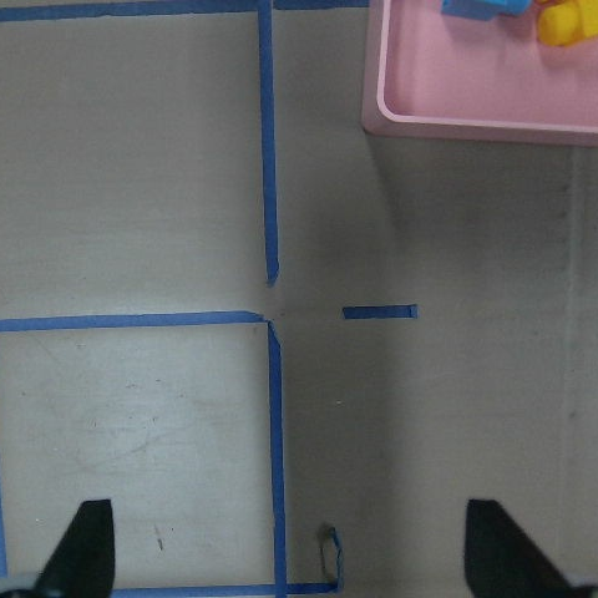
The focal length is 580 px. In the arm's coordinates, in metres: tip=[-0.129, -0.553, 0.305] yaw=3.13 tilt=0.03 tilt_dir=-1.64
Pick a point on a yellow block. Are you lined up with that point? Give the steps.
Yellow block: pixel (567, 21)
Where the gripper would land: (266, 340)
Error right in the picture ≈ 0.217 m
Error up in the picture ≈ 0.231 m
Picture right, in the arm's axes = (cos(yaw), sin(yaw)) = (cos(3.13), sin(3.13)) = (-1.000, 0.012)
Picture up, in the arm's axes = (-sin(yaw), cos(yaw)) = (-0.012, -1.000)
Move = error right × picture right + error up × picture up = 0.217 × (-1.000, 0.012) + 0.231 × (-0.012, -1.000) = (-0.220, -0.228) m
Goal = tip + move = (-0.129, -0.553) + (-0.220, -0.228) = (-0.349, -0.781) m
Distance to move = √((-0.220)² + (-0.228)²) = 0.317 m
Lined up (within 0.02 m)? 0.317 ≥ 0.02, so no
